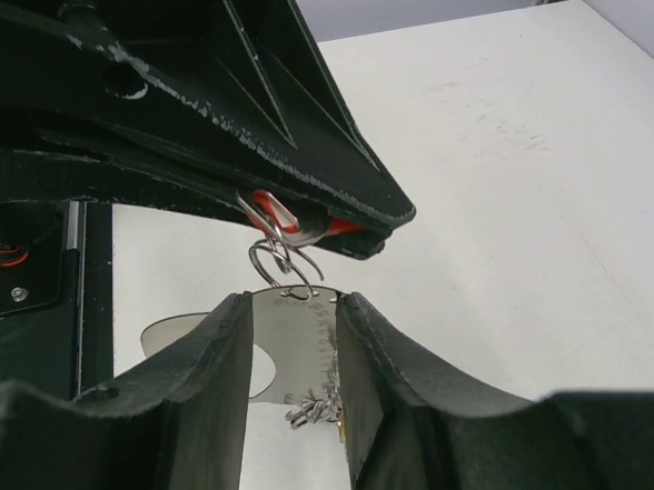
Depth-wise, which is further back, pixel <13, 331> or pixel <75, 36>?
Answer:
Pixel <13, 331>.
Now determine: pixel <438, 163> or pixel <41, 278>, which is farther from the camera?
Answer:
Pixel <438, 163>.
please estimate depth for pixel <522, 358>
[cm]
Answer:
About 41.3cm.
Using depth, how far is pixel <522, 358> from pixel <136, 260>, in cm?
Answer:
About 36.3cm.
